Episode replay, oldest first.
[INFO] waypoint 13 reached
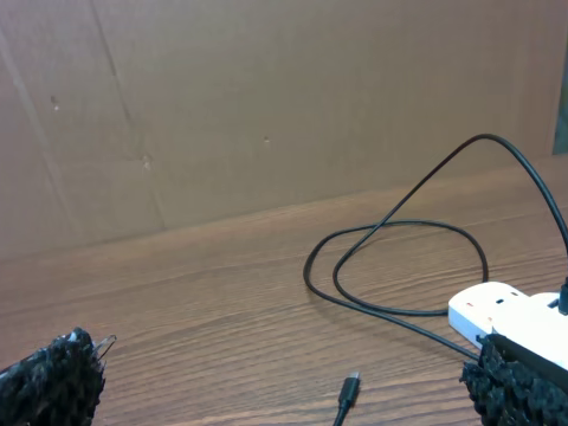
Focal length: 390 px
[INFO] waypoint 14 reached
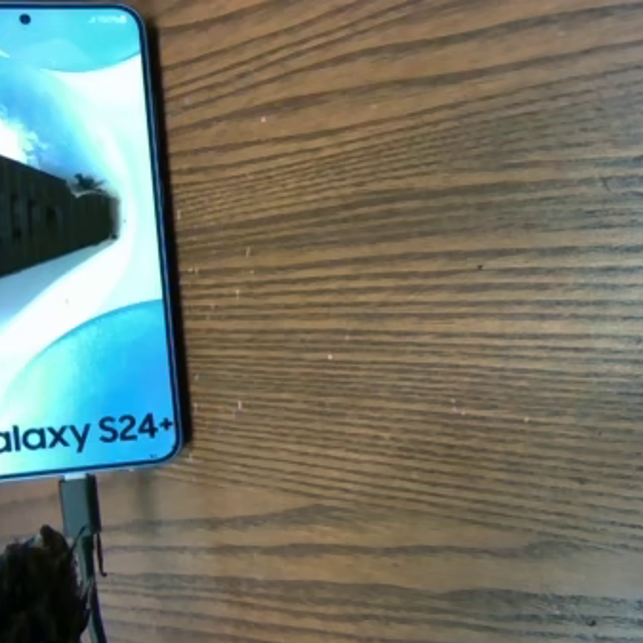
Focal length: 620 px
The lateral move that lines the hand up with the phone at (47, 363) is 4.9 inches left.
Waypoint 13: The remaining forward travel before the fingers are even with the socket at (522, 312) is 5.7 inches.
